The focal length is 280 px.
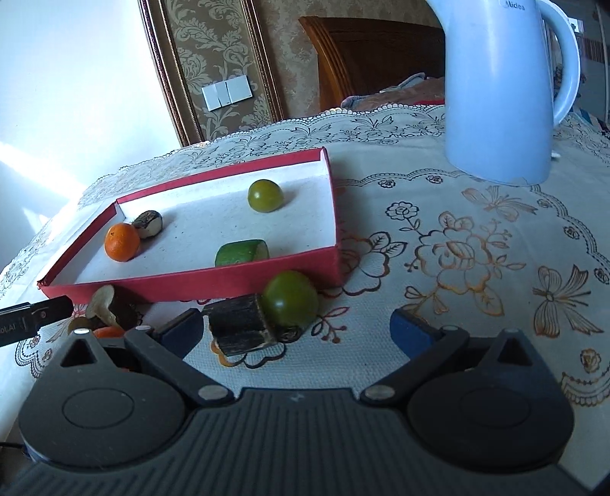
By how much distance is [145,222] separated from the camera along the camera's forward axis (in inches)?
11.50

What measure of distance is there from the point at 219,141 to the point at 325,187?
396 mm

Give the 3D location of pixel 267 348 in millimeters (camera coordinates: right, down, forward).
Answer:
(-17, 63, 162)

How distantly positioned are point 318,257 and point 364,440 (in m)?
0.132

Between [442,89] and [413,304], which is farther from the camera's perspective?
[442,89]

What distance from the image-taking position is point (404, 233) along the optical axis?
216mm

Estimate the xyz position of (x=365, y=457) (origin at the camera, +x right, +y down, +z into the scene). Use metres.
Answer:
(0.012, 0.037, 0.038)

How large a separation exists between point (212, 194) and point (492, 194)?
0.322 meters

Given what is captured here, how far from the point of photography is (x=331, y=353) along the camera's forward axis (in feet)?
0.488

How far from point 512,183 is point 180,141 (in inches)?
35.68

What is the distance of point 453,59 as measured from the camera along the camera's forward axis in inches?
9.02

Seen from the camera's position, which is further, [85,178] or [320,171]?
[85,178]

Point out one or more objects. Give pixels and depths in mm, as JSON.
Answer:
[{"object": "pale blue kettle", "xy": [495, 87], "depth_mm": 201}]

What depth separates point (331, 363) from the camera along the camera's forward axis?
14.3 cm

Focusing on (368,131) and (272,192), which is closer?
(272,192)

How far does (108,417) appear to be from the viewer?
0.132 ft

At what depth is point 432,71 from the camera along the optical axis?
1381mm

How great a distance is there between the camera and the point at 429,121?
449mm
